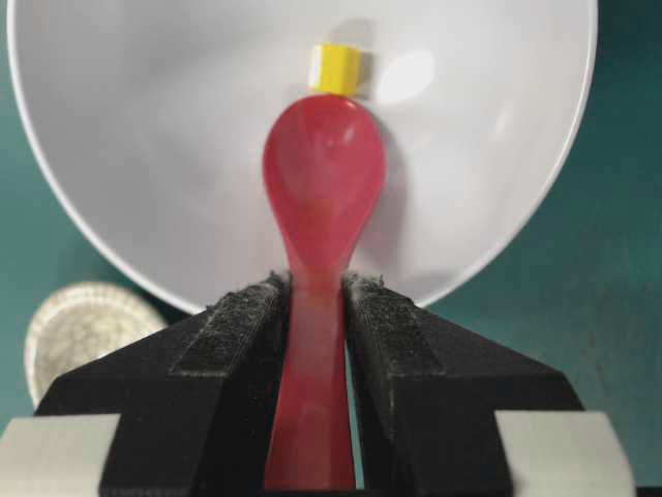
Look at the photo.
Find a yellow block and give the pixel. (336, 69)
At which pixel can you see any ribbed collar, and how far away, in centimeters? The camera can't see the ribbed collar from here.
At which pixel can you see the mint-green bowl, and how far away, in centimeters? I don't see any mint-green bowl in this image.
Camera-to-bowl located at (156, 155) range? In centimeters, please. 21.7 cm
